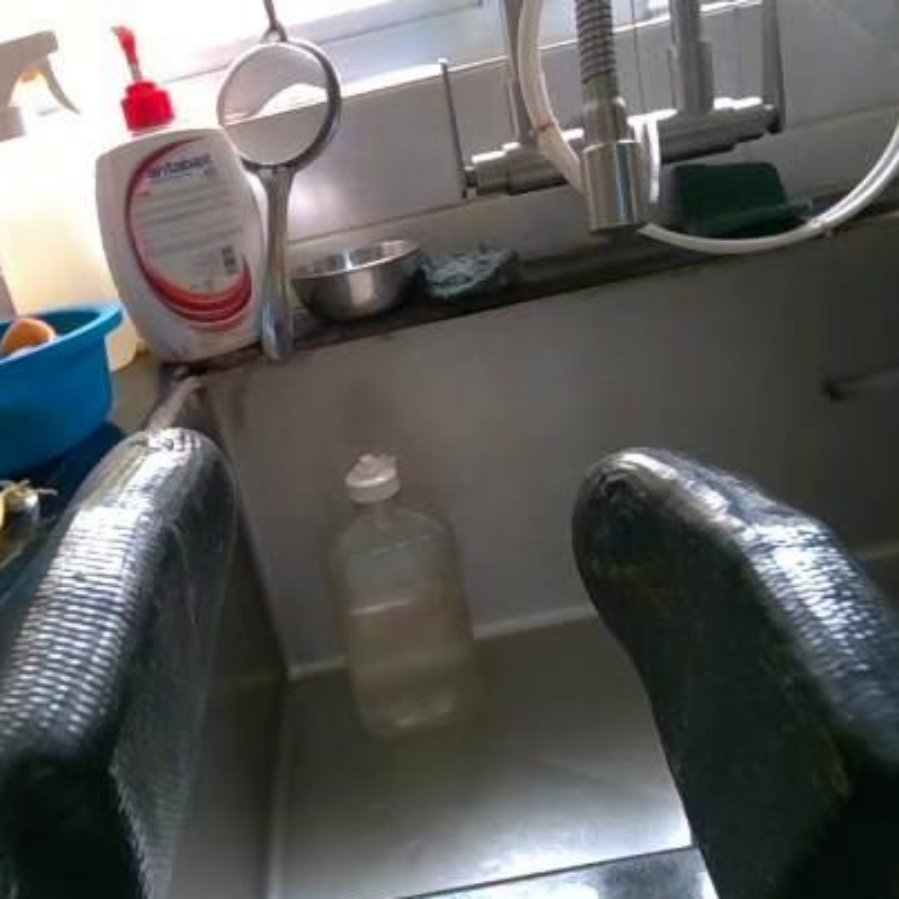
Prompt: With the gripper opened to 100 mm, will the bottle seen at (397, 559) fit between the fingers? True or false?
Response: true

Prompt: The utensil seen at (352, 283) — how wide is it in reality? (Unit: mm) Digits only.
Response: 74

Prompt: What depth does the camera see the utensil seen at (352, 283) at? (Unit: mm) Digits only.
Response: 528

